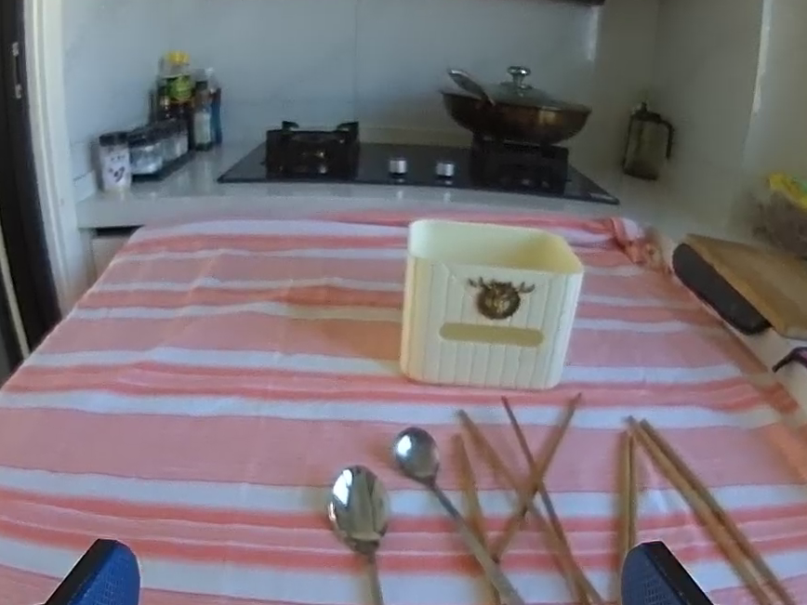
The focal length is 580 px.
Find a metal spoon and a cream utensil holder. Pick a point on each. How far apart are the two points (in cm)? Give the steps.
Metal spoon: pixel (360, 498), depth ≈ 38.8 cm
Cream utensil holder: pixel (488, 293), depth ≈ 49.2 cm
Gap across the image ≈ 19.1 cm
Depth gap = 49.2 − 38.8 = 10.4 cm
Total distance = √(gap across the image² + depth gap²) = √(19.1² + 10.4²) = 21.7 cm
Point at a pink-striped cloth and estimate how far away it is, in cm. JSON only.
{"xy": [189, 414], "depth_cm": 49.0}
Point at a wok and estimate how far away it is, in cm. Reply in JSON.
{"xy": [514, 108], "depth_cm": 97.0}
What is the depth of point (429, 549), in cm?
37.8
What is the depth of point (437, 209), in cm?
89.1
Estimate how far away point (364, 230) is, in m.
0.875
